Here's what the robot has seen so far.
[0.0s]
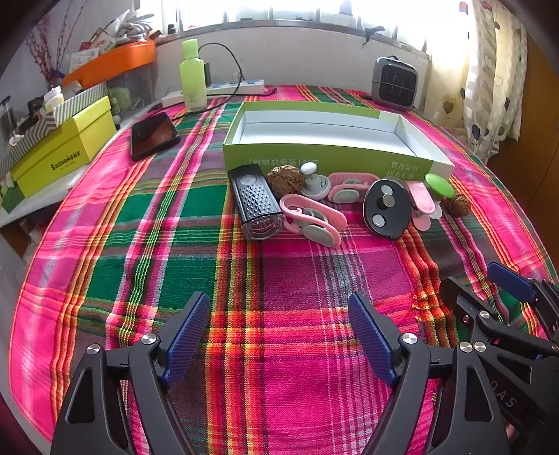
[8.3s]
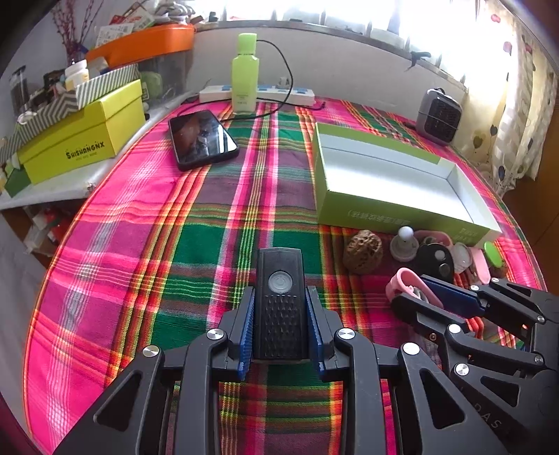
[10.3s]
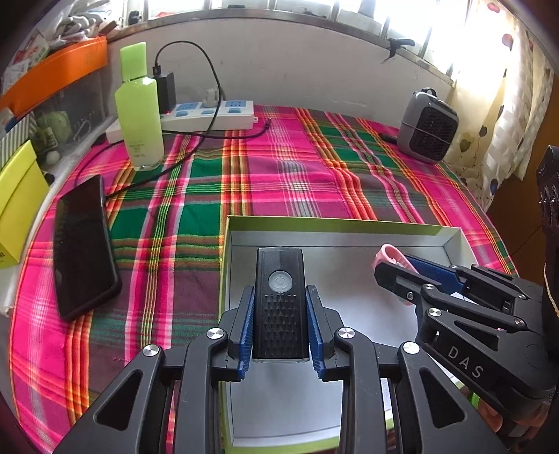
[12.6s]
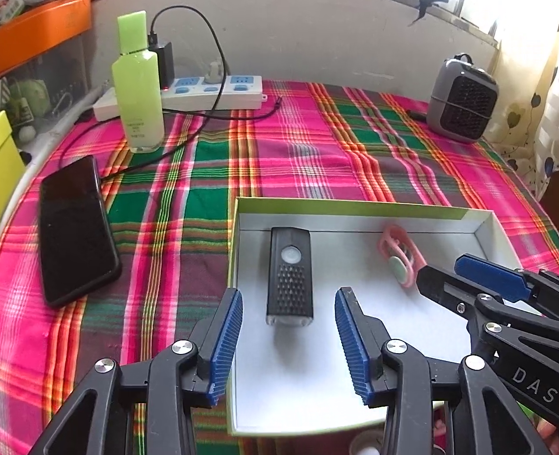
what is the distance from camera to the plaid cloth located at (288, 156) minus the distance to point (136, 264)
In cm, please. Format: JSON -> {"value_cm": 9.4}
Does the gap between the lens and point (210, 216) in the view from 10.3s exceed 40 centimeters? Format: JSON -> {"value": false}
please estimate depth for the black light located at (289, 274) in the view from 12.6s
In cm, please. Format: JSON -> {"value_cm": 16.2}
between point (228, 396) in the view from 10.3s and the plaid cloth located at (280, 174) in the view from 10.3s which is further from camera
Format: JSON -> {"value": "plaid cloth located at (280, 174) in the view from 10.3s"}
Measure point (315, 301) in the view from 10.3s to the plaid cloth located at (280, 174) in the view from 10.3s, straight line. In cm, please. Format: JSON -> {"value_cm": 16.5}
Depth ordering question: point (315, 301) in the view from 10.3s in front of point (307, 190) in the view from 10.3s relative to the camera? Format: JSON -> {"value": true}
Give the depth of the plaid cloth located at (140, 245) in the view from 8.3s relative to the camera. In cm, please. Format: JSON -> {"value_cm": 15.1}
